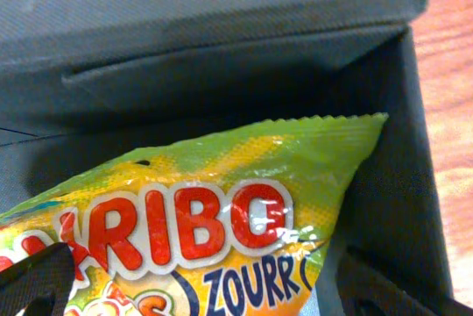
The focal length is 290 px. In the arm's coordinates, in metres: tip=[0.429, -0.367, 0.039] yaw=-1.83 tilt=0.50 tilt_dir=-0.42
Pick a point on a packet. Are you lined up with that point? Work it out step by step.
Packet: at (194, 223)
Spot straight below the gripper: (200, 259)
Gap right in the image ≈ -0.003 m
Gap up in the image ≈ 0.014 m
Image right, in the arm's axes = (cos(yaw), sin(yaw)) = (cos(-1.83), sin(-1.83)) = (-0.256, -0.967)
Image up, in the arm's axes = (-sin(yaw), cos(yaw)) = (0.967, -0.256)
Move = gap right × image right + gap up × image up = -0.003 × (-0.256, -0.967) + 0.014 × (0.967, -0.256) = (0.014, -0.001) m
Target = tip + move = (0.429, -0.367) + (0.014, -0.001) = (0.443, -0.368) m
Length of the move = √(0.014² + (-0.001)²) = 0.014 m
Lined up (within 0.02 m)? 0.014 < 0.02, so yes
